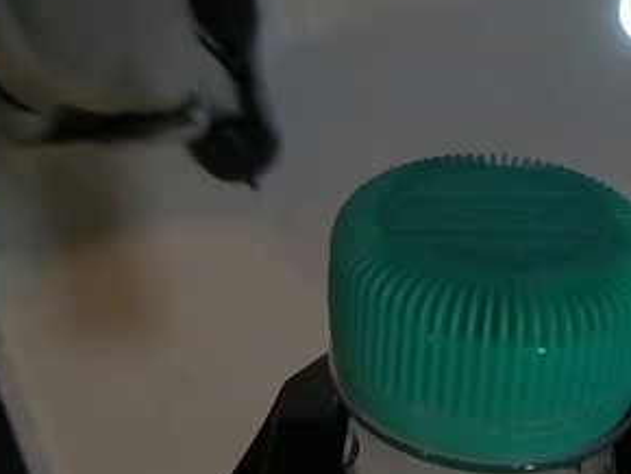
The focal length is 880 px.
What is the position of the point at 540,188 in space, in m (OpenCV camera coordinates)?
(0.020, -0.004, 0.075)

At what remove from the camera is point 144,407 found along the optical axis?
26.70 inches

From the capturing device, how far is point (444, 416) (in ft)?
0.233

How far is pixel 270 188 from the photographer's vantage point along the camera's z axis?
621 mm

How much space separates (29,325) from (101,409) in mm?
83

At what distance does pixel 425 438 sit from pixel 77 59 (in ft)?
0.797

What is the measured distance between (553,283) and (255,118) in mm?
551

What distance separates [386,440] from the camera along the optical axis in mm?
76

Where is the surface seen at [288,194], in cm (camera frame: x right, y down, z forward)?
(-1.8, -3.1, 62.2)

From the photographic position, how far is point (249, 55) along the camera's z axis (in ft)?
1.956

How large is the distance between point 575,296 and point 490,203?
1.2cm

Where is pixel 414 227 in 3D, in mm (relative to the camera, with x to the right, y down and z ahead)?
(8, -1, 69)

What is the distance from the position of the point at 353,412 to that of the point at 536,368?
0.017m

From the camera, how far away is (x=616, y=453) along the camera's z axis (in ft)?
0.250

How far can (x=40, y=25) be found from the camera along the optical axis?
270mm

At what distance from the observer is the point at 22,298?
665mm

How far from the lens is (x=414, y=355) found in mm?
68
